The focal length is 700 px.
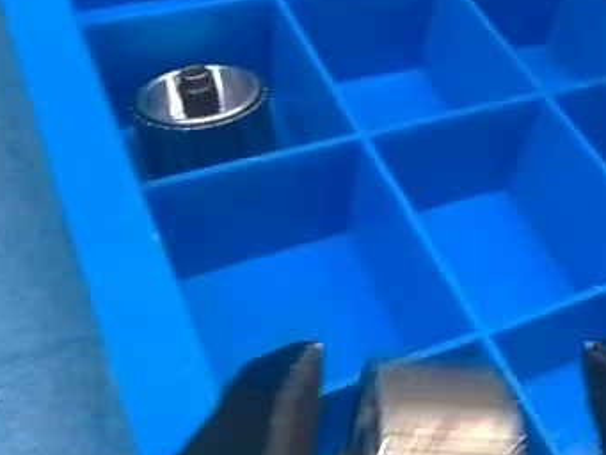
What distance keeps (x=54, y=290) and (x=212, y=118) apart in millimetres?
57

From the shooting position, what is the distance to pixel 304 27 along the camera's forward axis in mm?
203

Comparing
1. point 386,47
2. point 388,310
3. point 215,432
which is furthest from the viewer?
point 386,47

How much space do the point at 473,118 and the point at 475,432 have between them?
0.098 metres

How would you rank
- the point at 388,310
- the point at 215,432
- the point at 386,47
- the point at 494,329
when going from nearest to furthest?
the point at 215,432 < the point at 494,329 < the point at 388,310 < the point at 386,47

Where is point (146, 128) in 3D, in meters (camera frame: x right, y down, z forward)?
(-0.037, -0.023, 0.174)

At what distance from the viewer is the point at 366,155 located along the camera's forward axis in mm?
162

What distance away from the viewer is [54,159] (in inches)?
5.19

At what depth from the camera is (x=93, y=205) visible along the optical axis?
0.411 feet

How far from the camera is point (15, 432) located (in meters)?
0.152

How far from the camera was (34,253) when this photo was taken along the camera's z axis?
0.183 m

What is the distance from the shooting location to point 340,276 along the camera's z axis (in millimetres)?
178

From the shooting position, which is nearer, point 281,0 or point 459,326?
point 459,326

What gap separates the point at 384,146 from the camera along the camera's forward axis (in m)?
0.168

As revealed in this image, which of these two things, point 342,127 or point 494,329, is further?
point 342,127

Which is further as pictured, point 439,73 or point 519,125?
point 439,73

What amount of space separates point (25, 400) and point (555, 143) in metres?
0.141

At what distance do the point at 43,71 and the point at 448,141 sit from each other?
0.093 metres

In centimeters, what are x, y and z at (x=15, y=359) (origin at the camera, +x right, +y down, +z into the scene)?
(-6.5, 3.1, 16.3)

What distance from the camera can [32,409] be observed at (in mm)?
155

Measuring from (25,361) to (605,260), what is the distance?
0.141 metres

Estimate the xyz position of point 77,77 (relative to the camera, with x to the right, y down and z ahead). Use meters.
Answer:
(-0.044, -0.030, 0.147)
